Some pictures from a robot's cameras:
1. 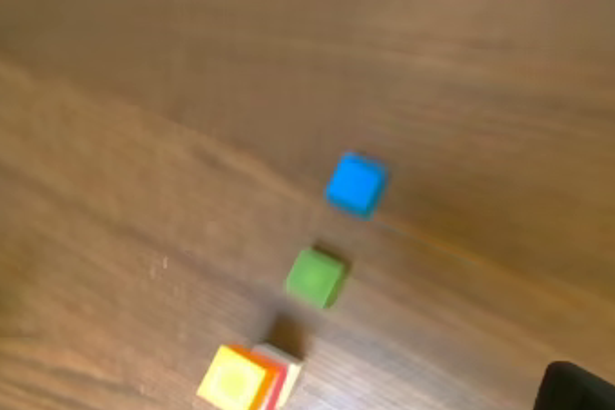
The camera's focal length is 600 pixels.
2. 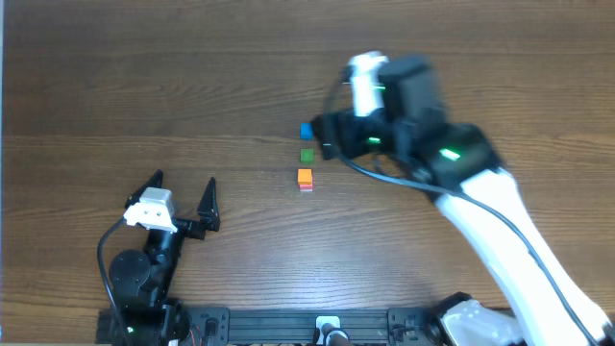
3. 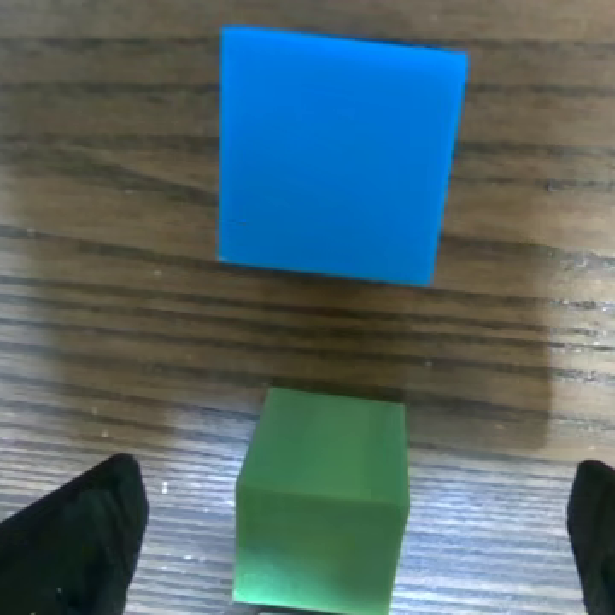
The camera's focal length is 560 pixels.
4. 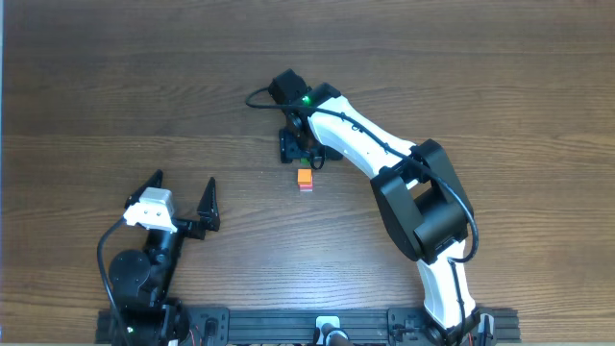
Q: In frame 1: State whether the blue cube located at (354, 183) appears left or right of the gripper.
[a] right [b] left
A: [a] right
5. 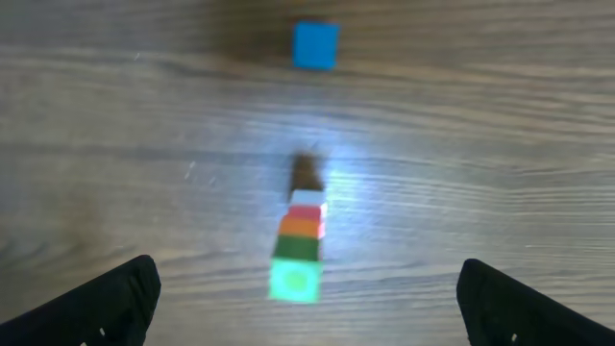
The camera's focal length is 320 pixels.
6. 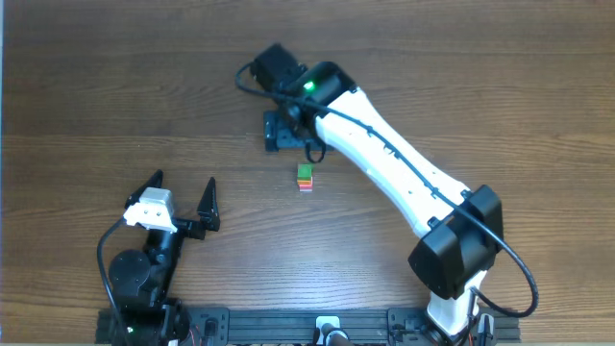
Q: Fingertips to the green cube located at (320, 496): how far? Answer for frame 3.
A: 1.9 cm.
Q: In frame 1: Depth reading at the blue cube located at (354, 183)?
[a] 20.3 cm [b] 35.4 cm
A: [b] 35.4 cm
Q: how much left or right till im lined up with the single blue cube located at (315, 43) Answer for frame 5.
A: 0.3 cm to the right.
